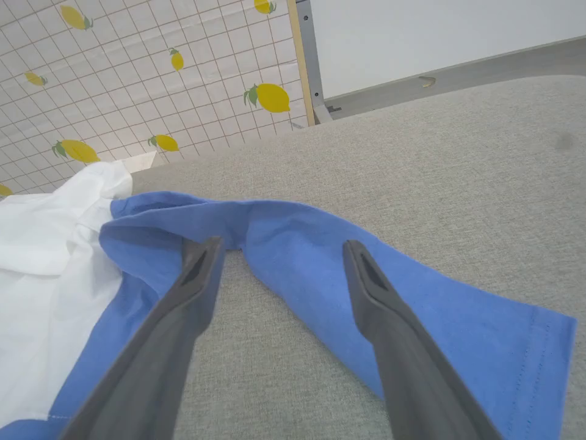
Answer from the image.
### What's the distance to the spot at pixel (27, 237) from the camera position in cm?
23.2cm.

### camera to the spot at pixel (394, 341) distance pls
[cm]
7.1cm.

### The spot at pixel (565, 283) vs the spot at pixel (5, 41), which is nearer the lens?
The spot at pixel (565, 283).

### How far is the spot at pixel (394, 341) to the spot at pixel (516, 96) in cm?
38.2cm.

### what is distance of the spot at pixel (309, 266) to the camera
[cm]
19.5cm.

